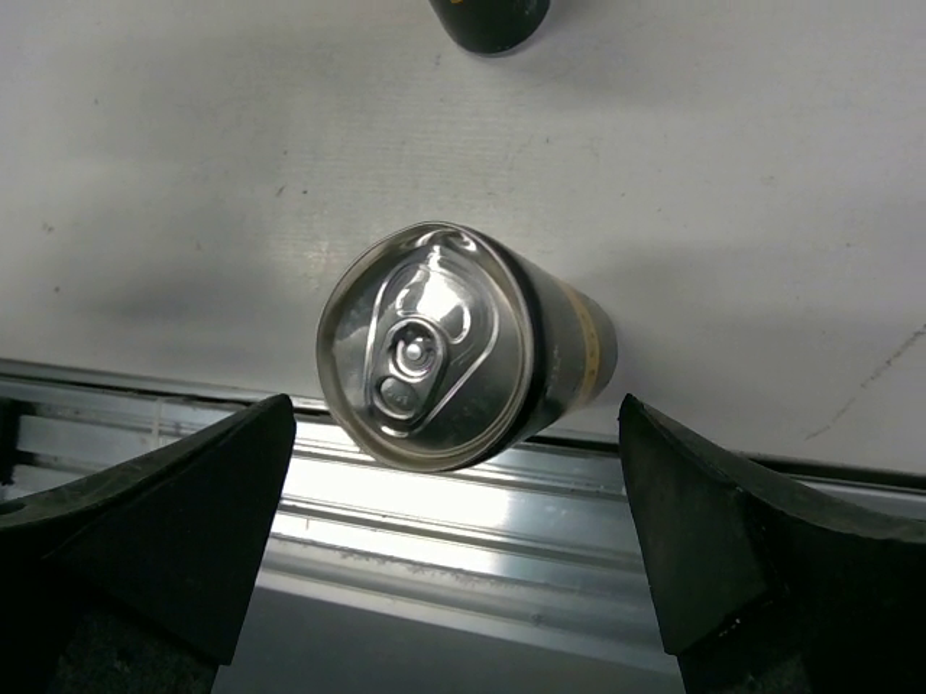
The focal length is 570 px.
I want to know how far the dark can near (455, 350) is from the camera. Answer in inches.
Roughly 4.7in.

